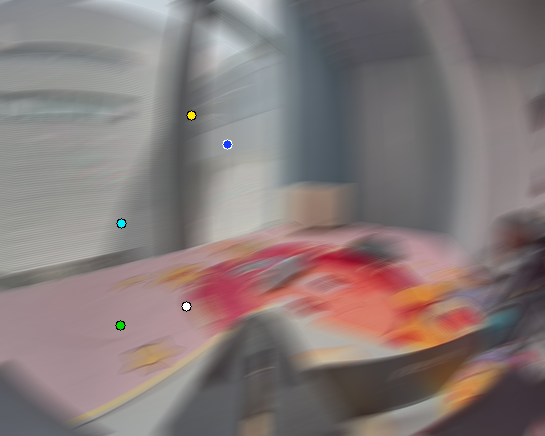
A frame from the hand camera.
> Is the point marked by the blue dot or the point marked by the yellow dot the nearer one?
the point marked by the yellow dot
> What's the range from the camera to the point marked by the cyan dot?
58.5cm
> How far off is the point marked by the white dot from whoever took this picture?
19.3cm
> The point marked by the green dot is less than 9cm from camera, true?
no
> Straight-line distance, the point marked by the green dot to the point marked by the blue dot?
103.0cm
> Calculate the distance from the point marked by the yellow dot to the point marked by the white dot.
69.6cm
